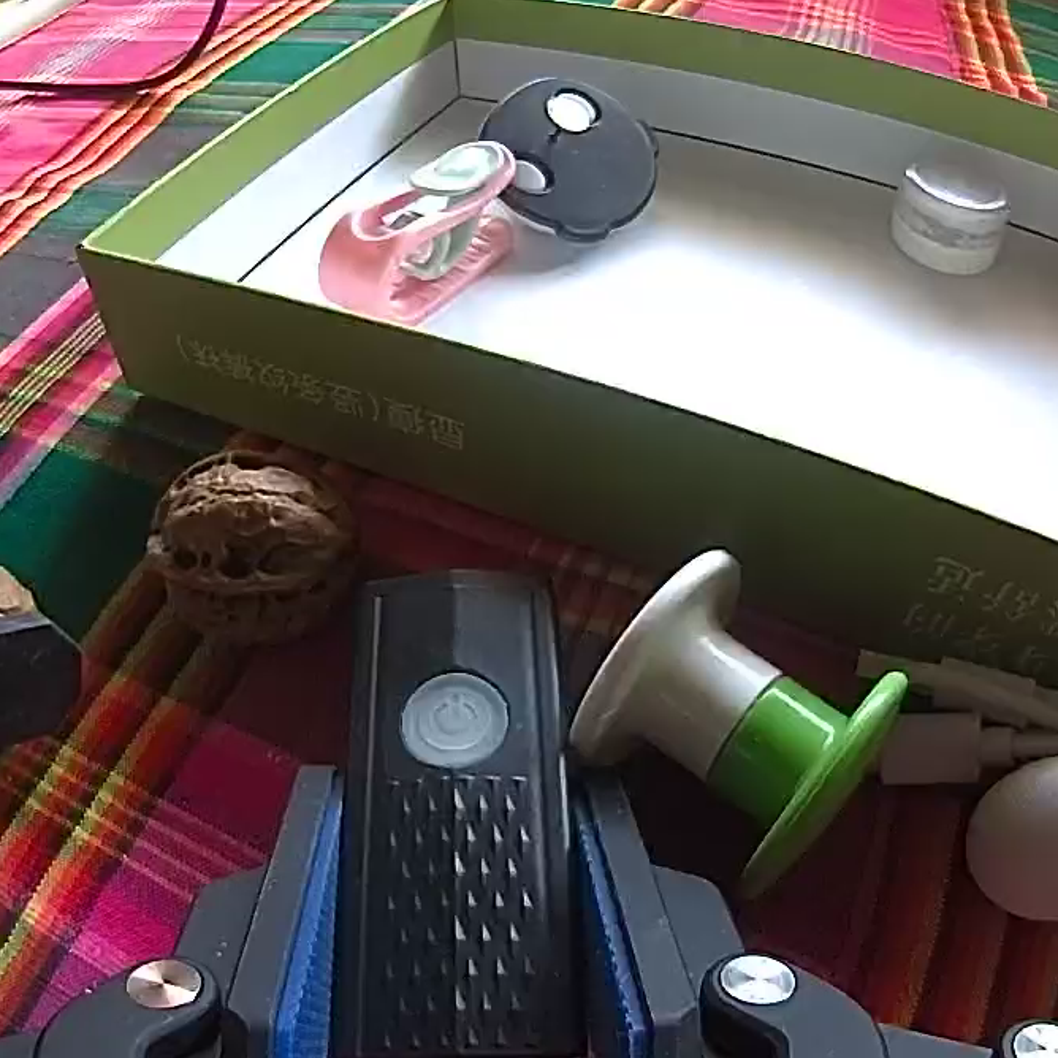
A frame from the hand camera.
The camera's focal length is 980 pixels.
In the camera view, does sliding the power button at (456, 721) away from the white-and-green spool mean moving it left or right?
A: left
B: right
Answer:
A
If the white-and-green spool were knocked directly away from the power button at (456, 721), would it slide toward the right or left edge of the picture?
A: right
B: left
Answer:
A
